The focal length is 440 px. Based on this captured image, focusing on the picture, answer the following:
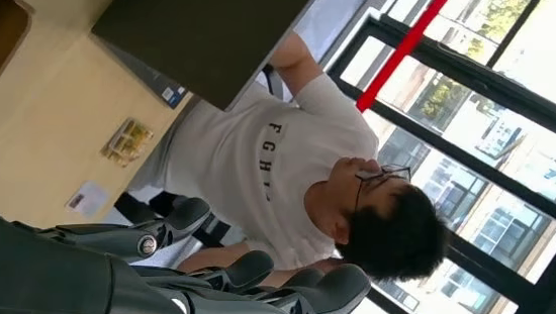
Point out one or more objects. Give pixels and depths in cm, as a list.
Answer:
- seated person [295,173]: 98.5 cm

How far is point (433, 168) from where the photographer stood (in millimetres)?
3590

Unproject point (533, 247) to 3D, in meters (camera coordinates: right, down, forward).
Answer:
(1.908, 0.686, 3.358)

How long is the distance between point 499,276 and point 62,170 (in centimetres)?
349.3

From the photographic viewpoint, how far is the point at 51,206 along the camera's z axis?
61.2 centimetres

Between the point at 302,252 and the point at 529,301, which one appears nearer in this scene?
the point at 302,252

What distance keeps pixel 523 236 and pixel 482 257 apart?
1.106ft

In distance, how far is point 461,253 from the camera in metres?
3.427

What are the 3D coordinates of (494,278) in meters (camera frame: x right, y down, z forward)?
(1.628, 0.917, 3.352)

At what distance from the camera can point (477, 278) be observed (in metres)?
3.402

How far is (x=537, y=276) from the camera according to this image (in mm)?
3303

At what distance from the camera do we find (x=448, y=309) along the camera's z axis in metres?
3.403

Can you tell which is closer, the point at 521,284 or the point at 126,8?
the point at 126,8

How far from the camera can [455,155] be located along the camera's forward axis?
3559mm

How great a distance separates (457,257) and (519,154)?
928 mm

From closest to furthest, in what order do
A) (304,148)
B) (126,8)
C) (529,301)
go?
(126,8) → (304,148) → (529,301)

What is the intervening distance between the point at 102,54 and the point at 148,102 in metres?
0.136

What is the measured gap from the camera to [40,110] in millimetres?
503
